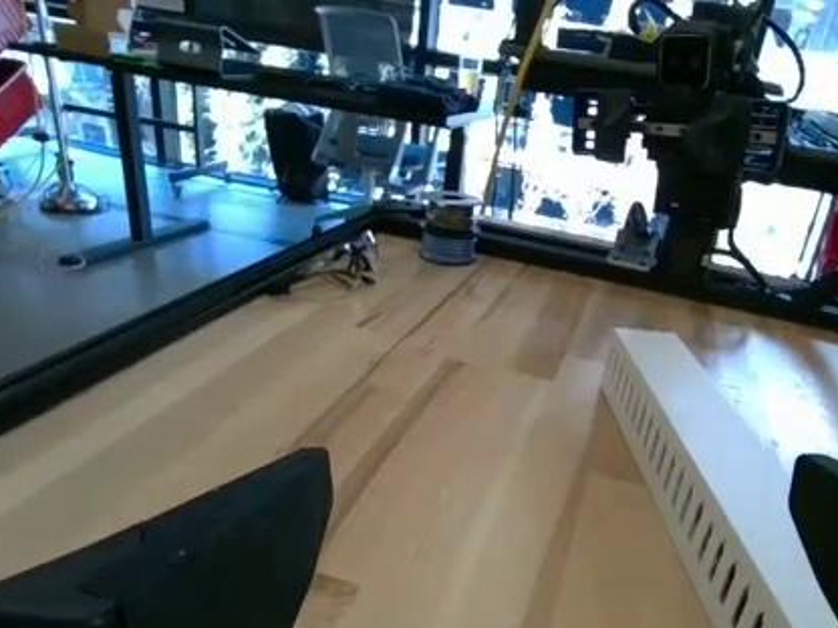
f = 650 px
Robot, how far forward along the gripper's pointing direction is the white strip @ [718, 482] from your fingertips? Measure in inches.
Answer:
7.7
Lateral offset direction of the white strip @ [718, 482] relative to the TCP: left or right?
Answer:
right
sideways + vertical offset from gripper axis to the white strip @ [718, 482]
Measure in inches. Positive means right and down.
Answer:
(3.8, 4.4)
